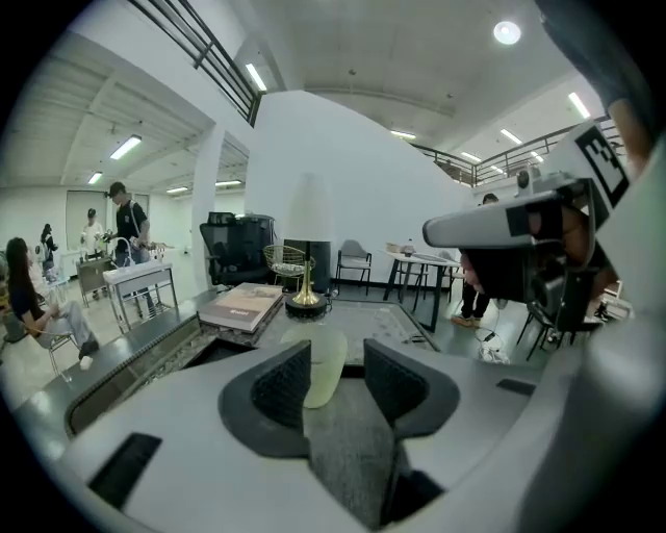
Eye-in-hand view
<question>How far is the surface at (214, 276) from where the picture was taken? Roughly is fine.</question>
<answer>48 inches from the camera.</answer>
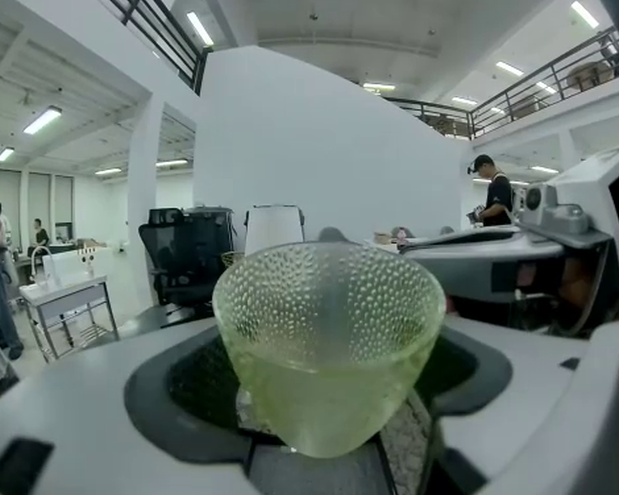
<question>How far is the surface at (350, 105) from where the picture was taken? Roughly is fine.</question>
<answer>92 inches from the camera.</answer>
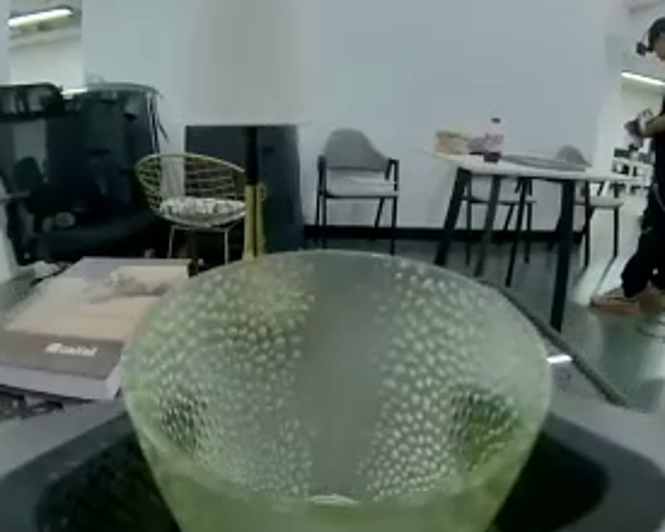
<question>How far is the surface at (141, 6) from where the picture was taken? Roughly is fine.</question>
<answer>76 inches from the camera.</answer>
